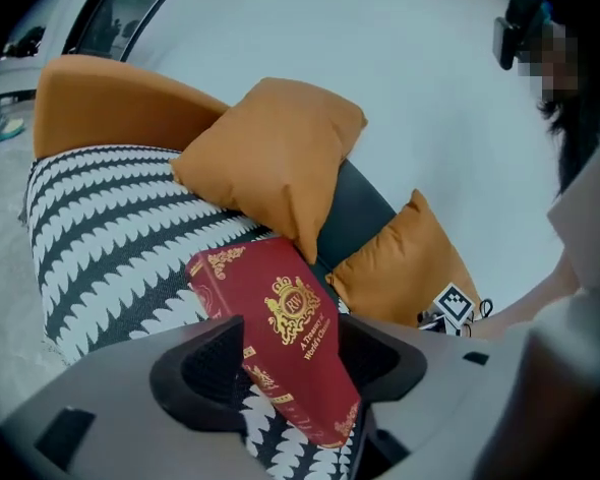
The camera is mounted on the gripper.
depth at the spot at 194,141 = 267 mm.
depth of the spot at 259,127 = 272 mm.
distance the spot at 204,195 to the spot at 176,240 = 120 mm.
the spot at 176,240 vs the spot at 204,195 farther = The spot at 204,195.
